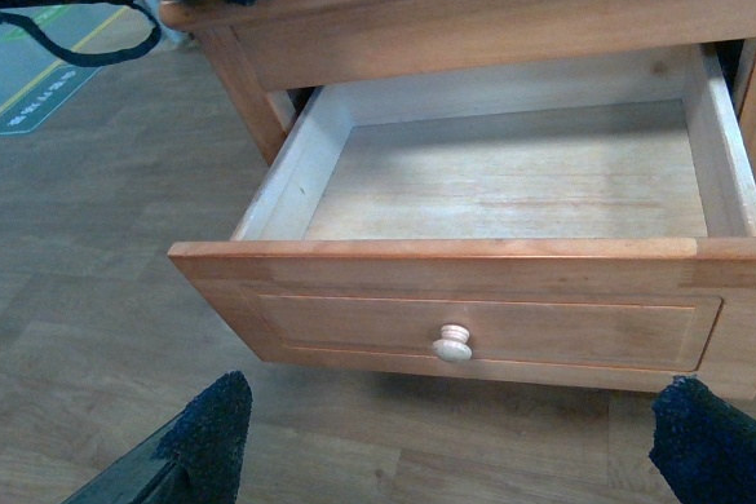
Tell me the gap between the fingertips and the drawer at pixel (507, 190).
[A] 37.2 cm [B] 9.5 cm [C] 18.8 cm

[A]

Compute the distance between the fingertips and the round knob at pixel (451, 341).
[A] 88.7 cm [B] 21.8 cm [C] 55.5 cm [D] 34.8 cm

[B]

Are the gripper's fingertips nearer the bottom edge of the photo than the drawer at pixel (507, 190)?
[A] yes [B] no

[A]

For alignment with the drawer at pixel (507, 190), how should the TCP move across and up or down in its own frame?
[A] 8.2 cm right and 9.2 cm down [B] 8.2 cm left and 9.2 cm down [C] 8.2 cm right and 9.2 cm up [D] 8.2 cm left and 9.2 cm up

[A]

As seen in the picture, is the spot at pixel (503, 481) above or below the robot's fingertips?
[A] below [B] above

[A]

